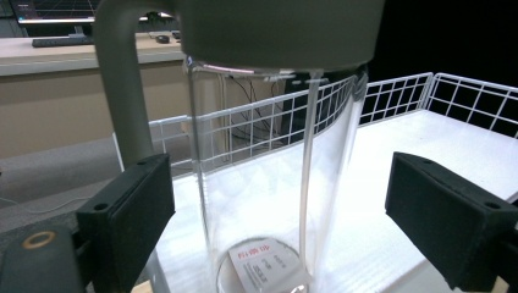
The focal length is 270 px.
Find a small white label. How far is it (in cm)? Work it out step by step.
Position in the image: (270, 271)
Opposite edges: (241, 279), (296, 256)
Size in pixels = √((296 − 241)² + (279 − 256)²) = 60 px
True size ≈ 2.5 cm
Distance = focal length × true size / size in pixels = 270 × 2.5 / 60 = 11.2 cm
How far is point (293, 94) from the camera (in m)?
0.08
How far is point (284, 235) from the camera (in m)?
0.10
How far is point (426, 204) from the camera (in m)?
0.08
